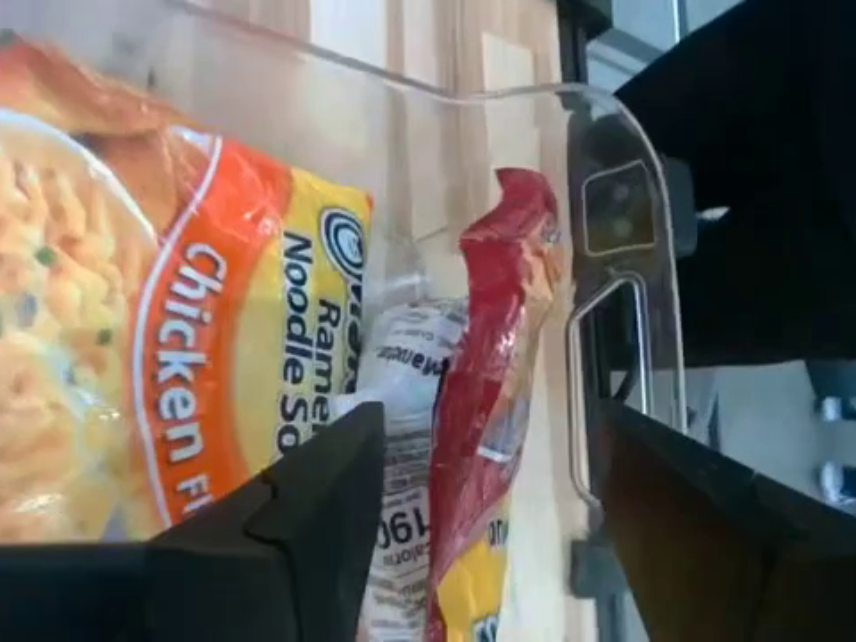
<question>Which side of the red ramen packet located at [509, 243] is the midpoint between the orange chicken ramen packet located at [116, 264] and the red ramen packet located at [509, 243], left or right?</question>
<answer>left</answer>
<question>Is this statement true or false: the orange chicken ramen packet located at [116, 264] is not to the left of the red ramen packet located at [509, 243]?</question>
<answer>false</answer>
